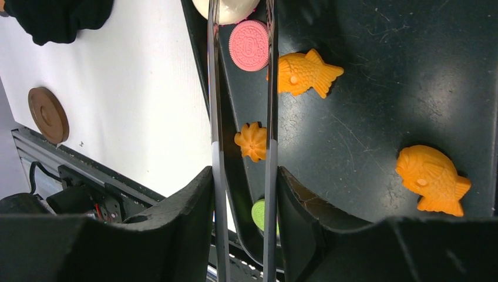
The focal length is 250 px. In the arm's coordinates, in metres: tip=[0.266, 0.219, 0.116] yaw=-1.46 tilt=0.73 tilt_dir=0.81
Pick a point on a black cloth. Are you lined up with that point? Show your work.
Black cloth: pixel (50, 19)
Spot straight below the gripper: (303, 125)
Gap right in the image ≈ -0.306 m
Gap up in the image ≈ 0.102 m
Image right, in the arm's axes = (cos(yaw), sin(yaw)) = (cos(-1.46), sin(-1.46)) = (0.111, -0.994)
Image up, in the arm's axes = (-sin(yaw), cos(yaw)) = (0.994, 0.111)
Move = gap right × image right + gap up × image up = -0.306 × (0.111, -0.994) + 0.102 × (0.994, 0.111) = (0.067, 0.315) m
Goal = tip + move = (0.266, 0.219) + (0.067, 0.315) = (0.333, 0.534) m
Distance to move = √(0.067² + 0.315²) = 0.322 m
Lined up (within 0.02 m)? 0.322 ≥ 0.02, so no
